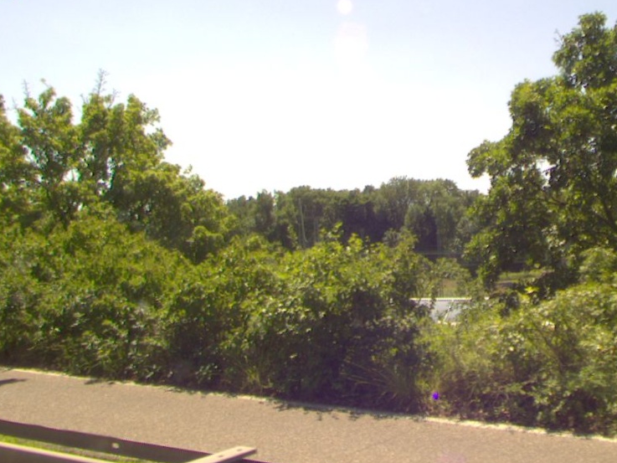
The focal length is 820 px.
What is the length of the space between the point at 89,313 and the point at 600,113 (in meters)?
7.26

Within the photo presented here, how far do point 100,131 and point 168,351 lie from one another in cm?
780

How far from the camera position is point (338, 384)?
7.02 meters

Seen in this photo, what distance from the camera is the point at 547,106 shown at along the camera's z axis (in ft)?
37.3

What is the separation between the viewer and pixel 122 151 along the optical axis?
15.0 meters

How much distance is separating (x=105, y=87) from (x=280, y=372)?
918 cm

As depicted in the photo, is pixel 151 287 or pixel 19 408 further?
pixel 151 287

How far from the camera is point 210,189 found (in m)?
16.6

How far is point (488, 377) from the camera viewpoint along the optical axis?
6.38m

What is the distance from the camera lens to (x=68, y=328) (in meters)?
9.96

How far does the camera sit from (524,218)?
43.1 ft

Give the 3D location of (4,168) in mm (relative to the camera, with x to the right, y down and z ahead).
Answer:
(-4834, -965, 13881)

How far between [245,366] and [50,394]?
1.87 metres

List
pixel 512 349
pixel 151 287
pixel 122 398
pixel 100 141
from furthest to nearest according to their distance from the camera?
1. pixel 100 141
2. pixel 151 287
3. pixel 122 398
4. pixel 512 349

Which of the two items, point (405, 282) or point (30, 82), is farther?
point (30, 82)

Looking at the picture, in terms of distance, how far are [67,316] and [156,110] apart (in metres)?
7.53

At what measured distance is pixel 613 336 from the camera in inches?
230

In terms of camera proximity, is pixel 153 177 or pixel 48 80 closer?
pixel 153 177

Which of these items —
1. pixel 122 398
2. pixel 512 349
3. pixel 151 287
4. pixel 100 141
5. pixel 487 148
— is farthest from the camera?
pixel 100 141

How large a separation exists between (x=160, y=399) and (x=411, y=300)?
7.95 feet

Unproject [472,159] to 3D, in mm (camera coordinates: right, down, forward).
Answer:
(2744, -1157, 13505)

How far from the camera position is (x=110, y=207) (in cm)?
1380

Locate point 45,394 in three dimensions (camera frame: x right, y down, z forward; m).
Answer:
(-2.48, 1.51, 8.13)
